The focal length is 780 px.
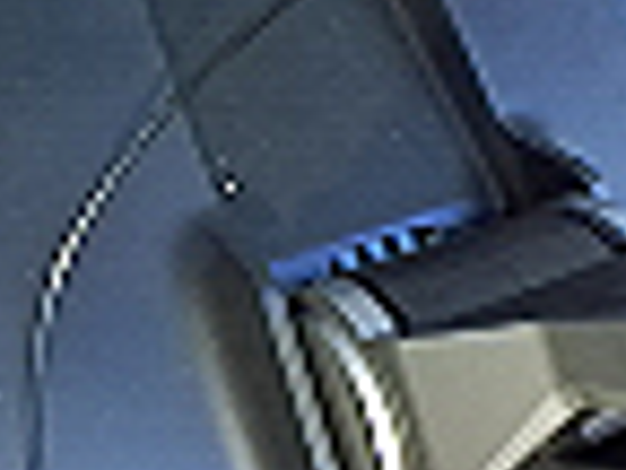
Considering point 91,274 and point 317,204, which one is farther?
point 317,204

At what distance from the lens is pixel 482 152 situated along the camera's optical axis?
1.711ft

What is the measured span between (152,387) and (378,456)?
0.393 feet

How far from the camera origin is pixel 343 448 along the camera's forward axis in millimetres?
383

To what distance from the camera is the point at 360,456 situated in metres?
0.37

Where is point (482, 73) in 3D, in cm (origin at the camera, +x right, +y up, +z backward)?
(10.6, 10.2, -51.3)

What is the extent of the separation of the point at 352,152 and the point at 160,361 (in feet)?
0.61

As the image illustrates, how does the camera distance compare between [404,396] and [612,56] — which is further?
[612,56]

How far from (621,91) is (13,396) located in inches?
16.97

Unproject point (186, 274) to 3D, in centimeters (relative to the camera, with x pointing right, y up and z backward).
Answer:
(-6.8, -2.1, -41.5)

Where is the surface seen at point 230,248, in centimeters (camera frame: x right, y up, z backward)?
(-4.6, -0.7, -42.4)

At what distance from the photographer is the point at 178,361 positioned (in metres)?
0.40

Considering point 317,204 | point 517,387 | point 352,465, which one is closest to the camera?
point 517,387

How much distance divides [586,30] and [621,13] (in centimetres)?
3.4

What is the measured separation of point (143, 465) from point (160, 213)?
13.3 cm

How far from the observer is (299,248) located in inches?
18.37

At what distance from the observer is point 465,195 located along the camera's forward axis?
0.52 metres

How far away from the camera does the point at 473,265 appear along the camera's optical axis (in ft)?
1.25

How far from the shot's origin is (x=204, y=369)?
40.4 centimetres

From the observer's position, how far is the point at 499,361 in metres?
0.29

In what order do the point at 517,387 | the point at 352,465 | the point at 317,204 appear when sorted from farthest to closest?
the point at 317,204, the point at 352,465, the point at 517,387

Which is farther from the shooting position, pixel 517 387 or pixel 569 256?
pixel 569 256

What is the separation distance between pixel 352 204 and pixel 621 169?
0.18 meters
